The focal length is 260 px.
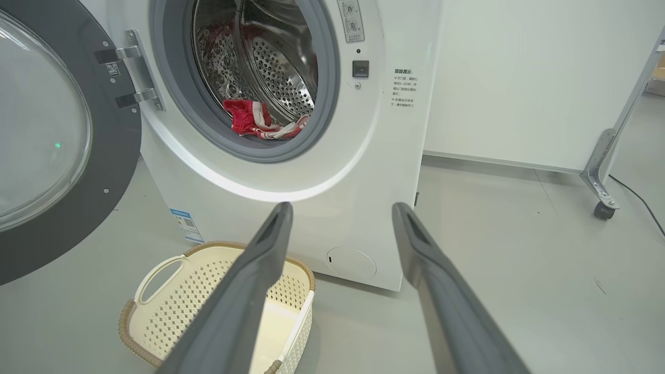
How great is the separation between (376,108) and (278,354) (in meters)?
0.444

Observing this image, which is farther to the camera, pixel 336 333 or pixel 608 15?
pixel 608 15

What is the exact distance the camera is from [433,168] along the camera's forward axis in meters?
0.984

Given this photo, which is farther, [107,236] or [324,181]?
[107,236]

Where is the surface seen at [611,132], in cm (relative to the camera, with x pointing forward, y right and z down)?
(72.6, 83.4, -15.4)

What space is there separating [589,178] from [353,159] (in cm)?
90.0

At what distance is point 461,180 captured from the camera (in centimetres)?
91.2

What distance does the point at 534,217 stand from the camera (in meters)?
0.745

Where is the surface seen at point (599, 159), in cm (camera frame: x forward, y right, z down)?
(77.5, 84.6, -7.9)

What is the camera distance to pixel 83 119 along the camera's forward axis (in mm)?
354

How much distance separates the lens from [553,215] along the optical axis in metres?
0.748

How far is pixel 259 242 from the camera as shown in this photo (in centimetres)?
7.8

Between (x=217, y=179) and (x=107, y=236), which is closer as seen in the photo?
(x=217, y=179)

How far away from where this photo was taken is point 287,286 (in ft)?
1.621

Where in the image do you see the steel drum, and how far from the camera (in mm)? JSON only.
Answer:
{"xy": [281, 78], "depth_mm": 714}

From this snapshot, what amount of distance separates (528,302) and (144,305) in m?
0.726

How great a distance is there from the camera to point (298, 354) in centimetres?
39.5

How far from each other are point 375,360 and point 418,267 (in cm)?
46.5
